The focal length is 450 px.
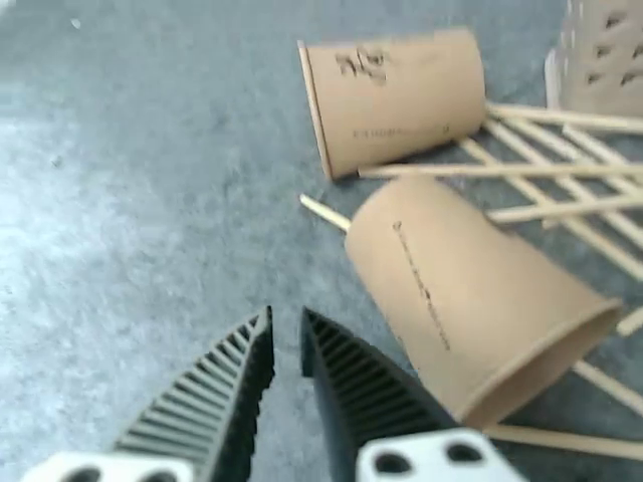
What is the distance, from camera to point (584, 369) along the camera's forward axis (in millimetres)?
176

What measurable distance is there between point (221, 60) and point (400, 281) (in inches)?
8.31

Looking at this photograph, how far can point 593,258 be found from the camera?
19.3 cm

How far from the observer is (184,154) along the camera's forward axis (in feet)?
0.895

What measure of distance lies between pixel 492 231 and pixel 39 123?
1.031 feet

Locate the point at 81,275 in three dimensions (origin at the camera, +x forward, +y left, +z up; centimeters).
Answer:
(25.2, 13.2, -1.7)

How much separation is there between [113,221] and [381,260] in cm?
17.4

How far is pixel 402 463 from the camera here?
72 mm

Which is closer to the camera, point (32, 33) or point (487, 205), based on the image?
point (487, 205)

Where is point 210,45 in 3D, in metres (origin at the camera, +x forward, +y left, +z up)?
(0.304, 0.074, 0.132)

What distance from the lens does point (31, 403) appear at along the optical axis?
0.227m

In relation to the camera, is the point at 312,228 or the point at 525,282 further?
the point at 312,228

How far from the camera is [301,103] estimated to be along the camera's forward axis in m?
0.264

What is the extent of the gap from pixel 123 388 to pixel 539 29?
0.956ft

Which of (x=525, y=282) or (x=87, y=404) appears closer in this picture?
(x=525, y=282)

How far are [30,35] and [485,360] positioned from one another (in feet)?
1.388

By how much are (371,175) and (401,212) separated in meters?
0.074

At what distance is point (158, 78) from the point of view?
0.302 metres

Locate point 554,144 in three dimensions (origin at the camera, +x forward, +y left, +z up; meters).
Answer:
(0.224, -0.115, 0.049)

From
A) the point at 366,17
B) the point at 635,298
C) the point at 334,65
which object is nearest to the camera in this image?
the point at 635,298

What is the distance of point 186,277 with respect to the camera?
236 mm

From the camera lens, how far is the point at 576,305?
0.126 meters

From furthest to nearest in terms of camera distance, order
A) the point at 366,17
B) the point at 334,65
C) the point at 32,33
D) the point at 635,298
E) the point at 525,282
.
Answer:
the point at 32,33
the point at 366,17
the point at 334,65
the point at 635,298
the point at 525,282
